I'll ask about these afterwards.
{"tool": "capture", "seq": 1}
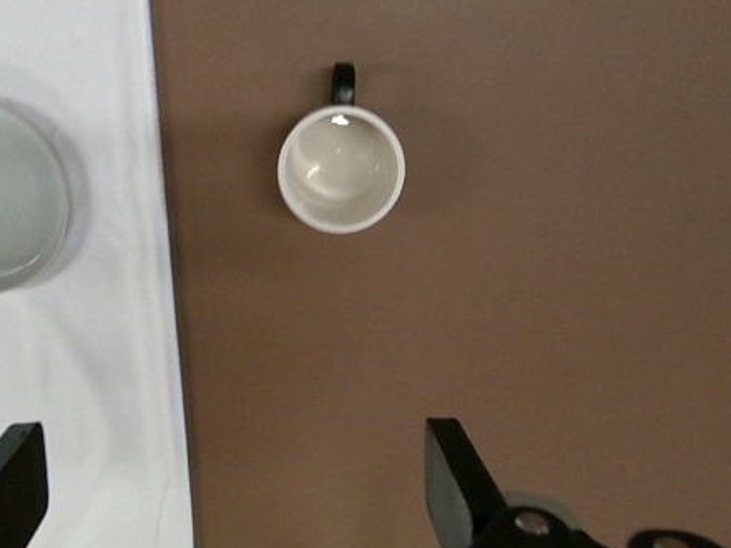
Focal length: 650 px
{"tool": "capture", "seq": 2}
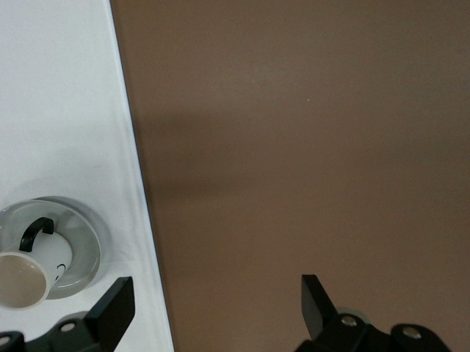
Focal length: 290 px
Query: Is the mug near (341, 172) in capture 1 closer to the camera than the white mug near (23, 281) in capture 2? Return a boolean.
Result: False
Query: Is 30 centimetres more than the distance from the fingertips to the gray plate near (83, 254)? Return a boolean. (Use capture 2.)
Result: False
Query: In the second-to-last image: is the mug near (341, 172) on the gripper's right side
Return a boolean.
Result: True
